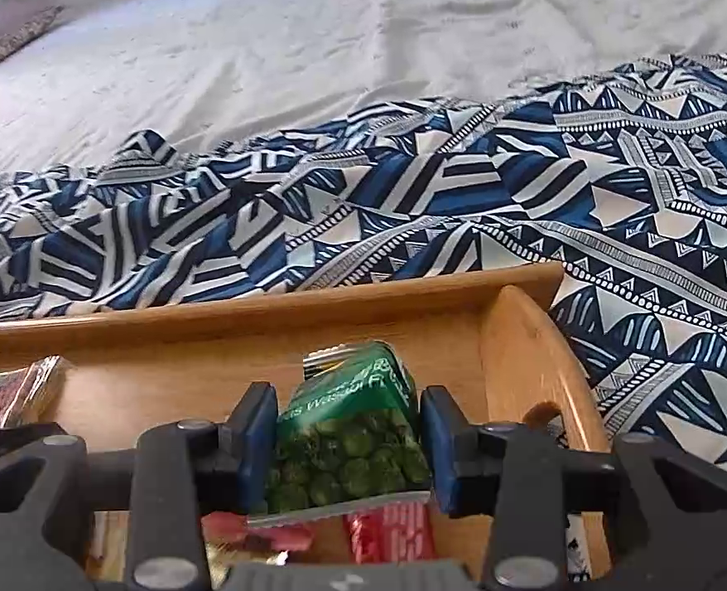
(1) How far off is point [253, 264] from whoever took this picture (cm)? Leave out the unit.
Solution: 35.9
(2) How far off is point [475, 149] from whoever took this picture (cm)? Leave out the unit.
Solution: 39.5
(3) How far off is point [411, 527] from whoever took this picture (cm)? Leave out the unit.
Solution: 20.2
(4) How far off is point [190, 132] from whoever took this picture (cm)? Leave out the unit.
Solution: 54.4
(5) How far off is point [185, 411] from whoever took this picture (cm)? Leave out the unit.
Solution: 27.4
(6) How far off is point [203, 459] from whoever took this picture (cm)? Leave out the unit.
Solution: 9.6
